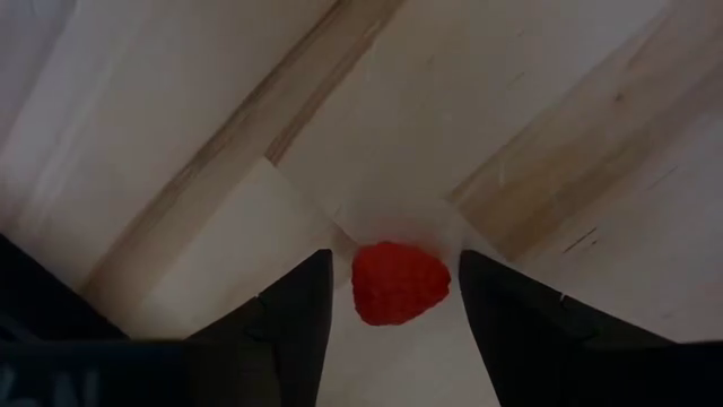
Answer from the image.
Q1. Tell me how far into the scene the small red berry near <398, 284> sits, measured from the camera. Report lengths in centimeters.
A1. About 9.6 cm.

